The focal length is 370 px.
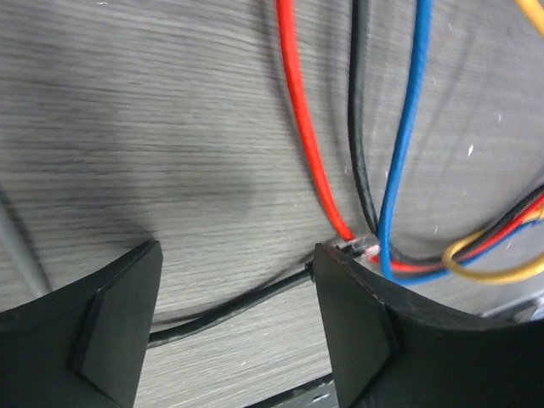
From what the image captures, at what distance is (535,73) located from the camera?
10.15 inches

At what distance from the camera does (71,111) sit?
4.23 inches

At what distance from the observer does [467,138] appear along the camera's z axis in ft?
0.812

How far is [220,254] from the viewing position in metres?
0.170

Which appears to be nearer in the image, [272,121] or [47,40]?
[47,40]

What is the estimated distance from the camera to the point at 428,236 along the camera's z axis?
0.282 meters

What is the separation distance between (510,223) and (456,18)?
0.210m

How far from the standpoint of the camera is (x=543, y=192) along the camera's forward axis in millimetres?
339

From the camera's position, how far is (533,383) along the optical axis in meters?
0.045

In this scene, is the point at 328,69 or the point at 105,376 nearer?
the point at 105,376

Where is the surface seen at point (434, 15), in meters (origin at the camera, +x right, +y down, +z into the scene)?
(0.076, -0.088, 0.178)

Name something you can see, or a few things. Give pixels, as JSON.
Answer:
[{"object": "black cable", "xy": [230, 310]}]

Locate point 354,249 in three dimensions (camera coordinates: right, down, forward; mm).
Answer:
(46, 26, 214)

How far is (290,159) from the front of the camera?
0.168 m

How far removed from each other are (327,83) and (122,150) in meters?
0.090

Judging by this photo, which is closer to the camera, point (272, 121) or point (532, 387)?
point (532, 387)

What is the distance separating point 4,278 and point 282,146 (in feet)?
0.384

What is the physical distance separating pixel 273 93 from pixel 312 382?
0.775ft
